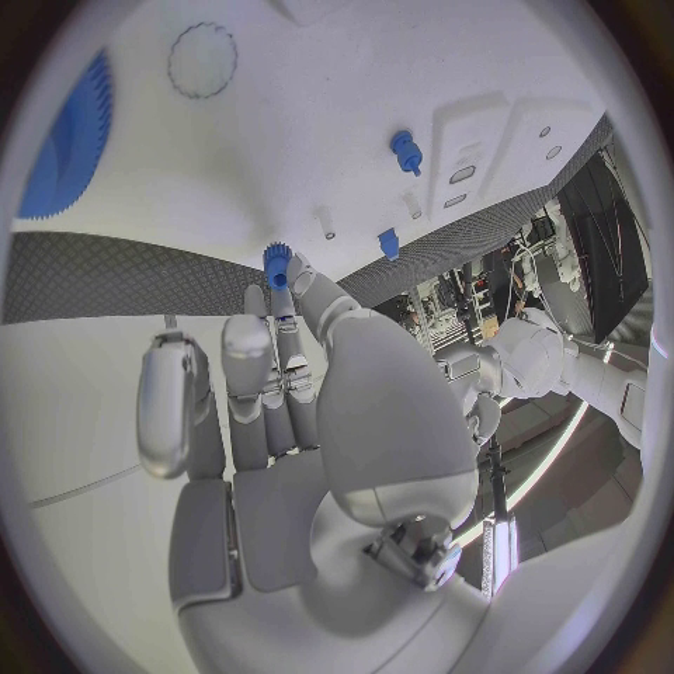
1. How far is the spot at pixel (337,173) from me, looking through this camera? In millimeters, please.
Depth: 102 mm.
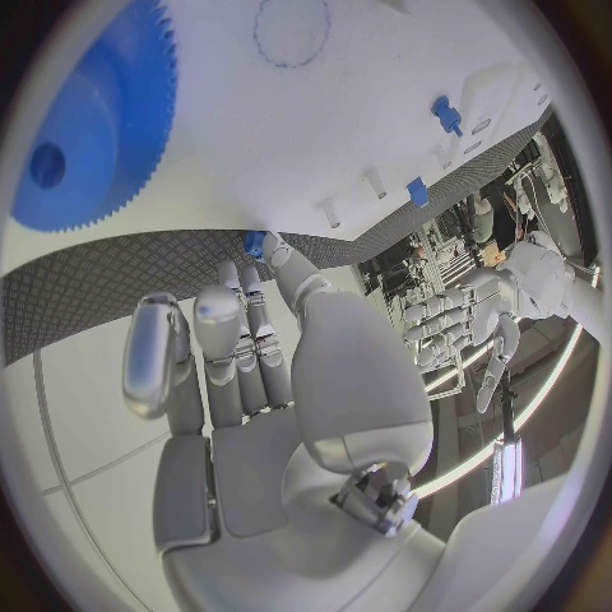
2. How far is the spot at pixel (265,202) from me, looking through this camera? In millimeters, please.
Depth: 102 mm.
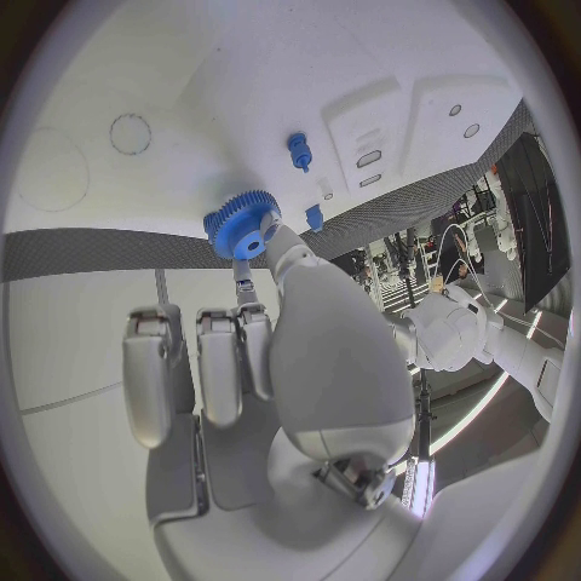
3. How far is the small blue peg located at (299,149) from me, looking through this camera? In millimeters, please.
Depth: 94 mm.
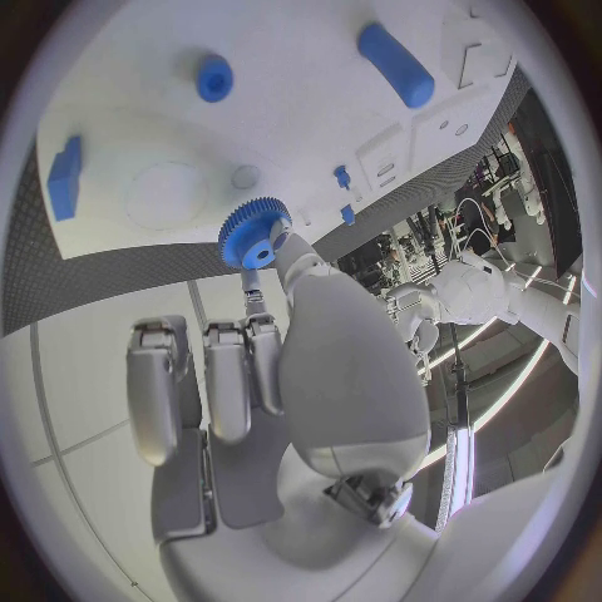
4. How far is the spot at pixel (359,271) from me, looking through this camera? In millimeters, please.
Depth: 1800 mm.
